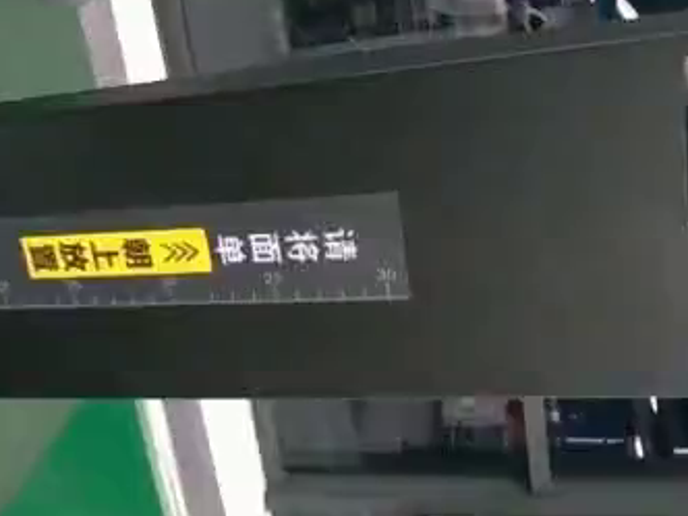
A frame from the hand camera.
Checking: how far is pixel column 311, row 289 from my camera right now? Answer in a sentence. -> The camera sees pixel column 311, row 289 at a depth of 39.0 centimeters.
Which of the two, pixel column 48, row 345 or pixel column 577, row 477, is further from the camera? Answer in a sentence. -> Of the pair pixel column 48, row 345 and pixel column 577, row 477, the one farther out is pixel column 577, row 477.
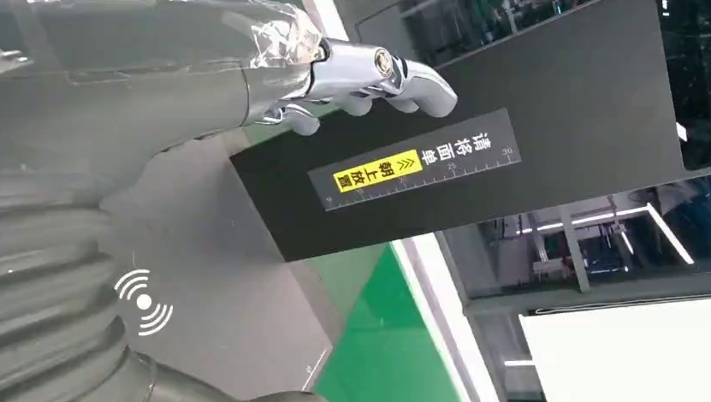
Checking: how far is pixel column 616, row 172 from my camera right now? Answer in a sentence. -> The camera sees pixel column 616, row 172 at a depth of 28.4 centimeters.
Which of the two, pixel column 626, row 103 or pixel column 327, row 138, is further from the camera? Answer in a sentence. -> Of the pair pixel column 626, row 103 and pixel column 327, row 138, the one farther out is pixel column 327, row 138.
